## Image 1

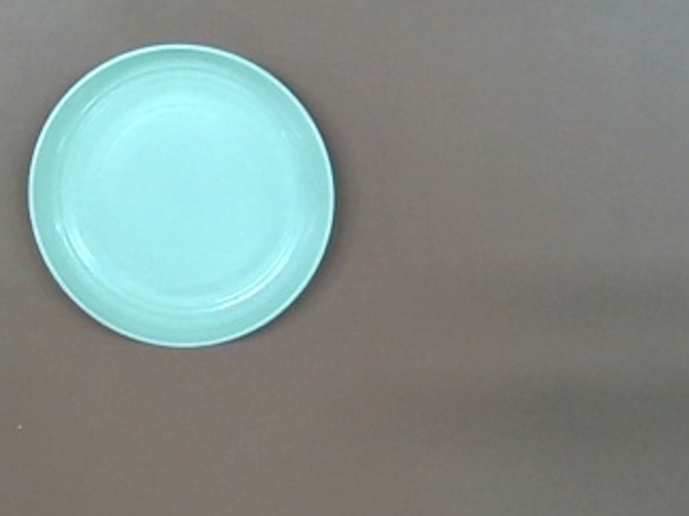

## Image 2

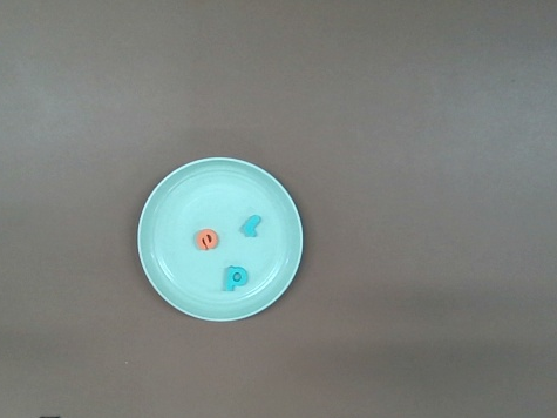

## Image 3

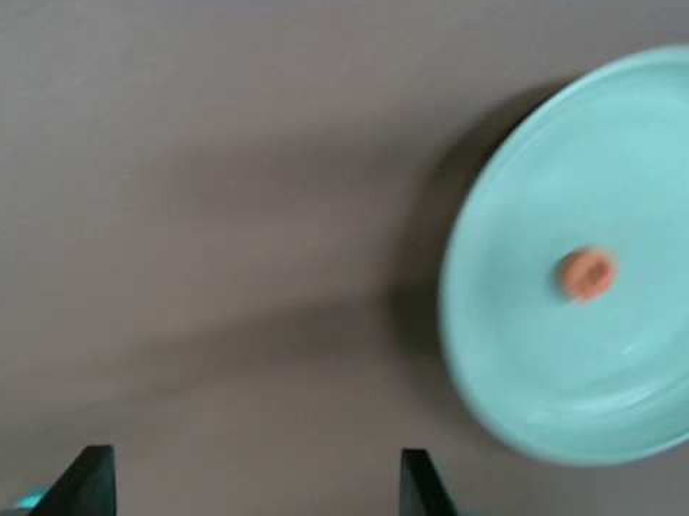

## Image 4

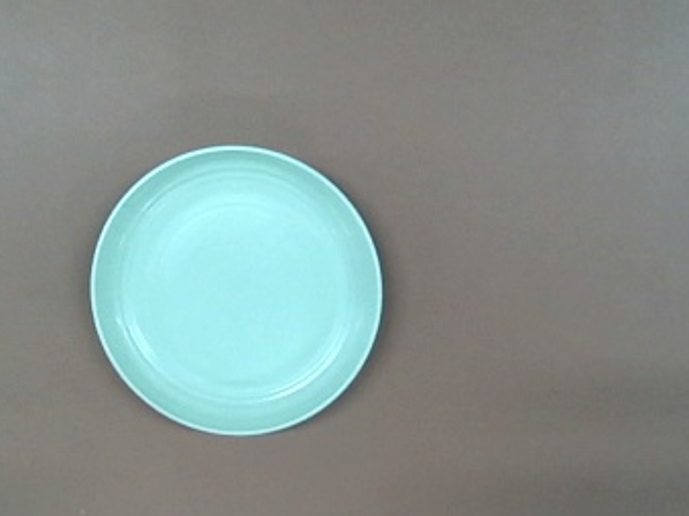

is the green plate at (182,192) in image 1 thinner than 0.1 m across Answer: no
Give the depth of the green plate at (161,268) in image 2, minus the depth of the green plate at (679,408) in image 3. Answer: 0.273 m
